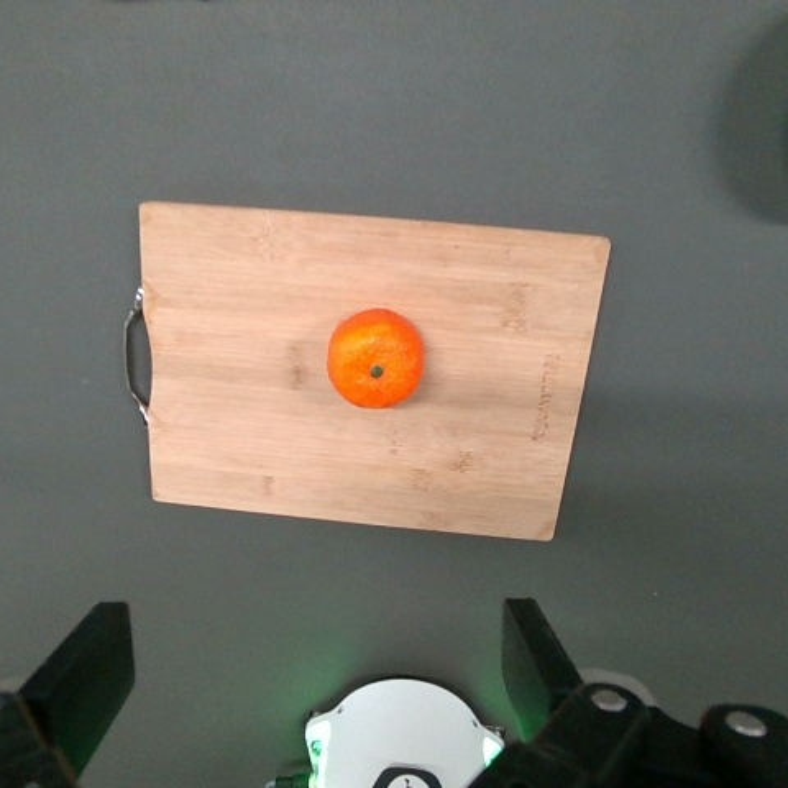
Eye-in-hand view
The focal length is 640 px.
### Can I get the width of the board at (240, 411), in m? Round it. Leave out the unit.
0.33

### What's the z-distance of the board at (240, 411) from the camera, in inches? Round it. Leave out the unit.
19

